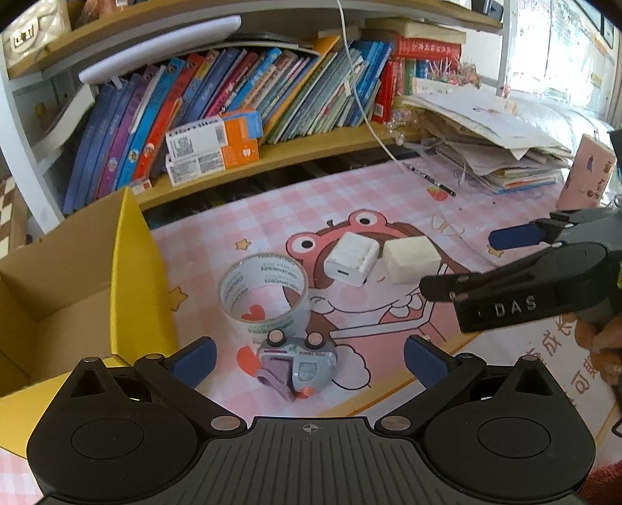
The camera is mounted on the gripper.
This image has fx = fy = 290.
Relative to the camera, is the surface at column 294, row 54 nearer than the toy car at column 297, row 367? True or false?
false
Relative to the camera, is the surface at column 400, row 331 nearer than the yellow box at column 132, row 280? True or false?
false
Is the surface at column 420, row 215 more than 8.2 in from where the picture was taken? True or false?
true
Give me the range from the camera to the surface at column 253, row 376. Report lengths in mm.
235 mm
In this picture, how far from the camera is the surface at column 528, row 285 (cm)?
9.5 cm
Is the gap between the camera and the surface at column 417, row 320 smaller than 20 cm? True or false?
false
